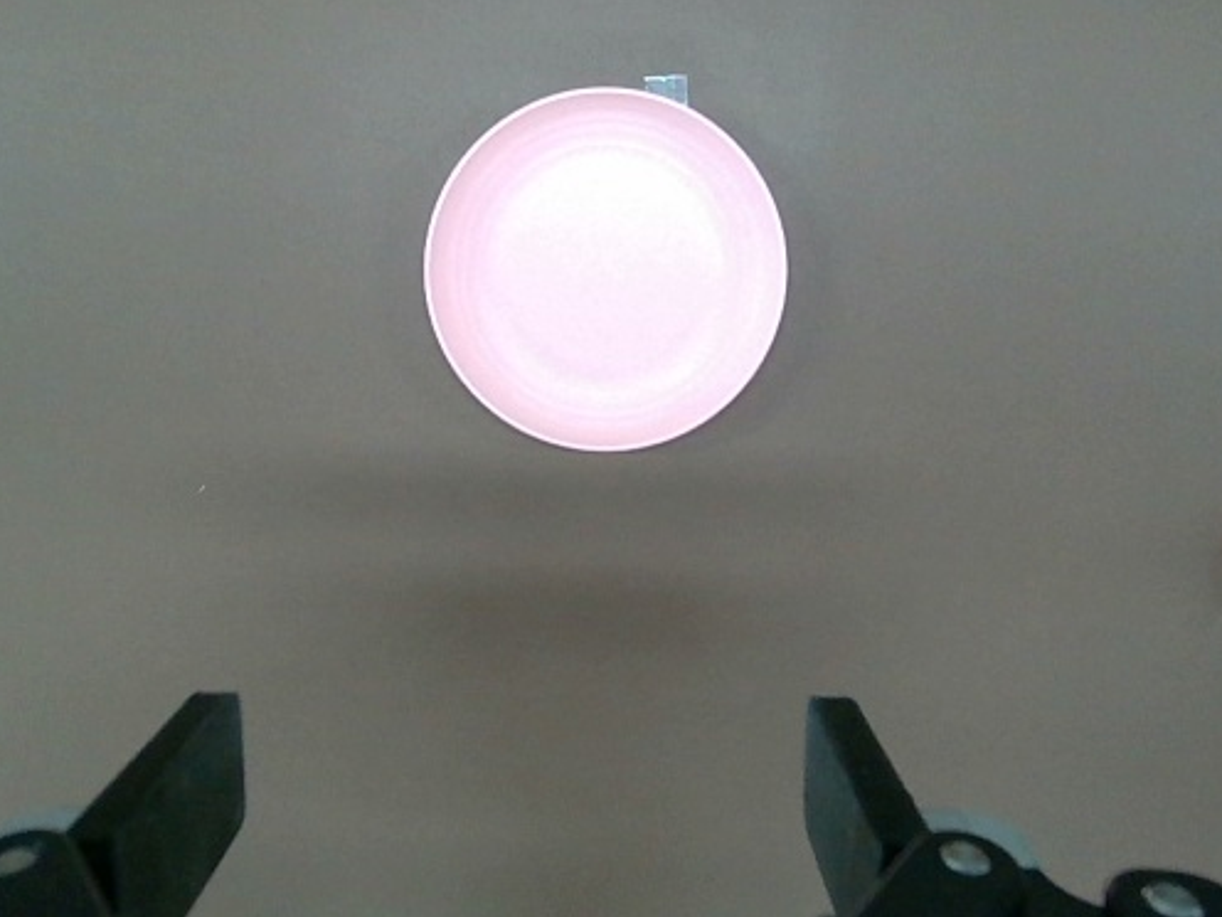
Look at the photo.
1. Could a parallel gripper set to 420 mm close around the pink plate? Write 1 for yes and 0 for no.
1
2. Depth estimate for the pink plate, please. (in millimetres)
537 mm.
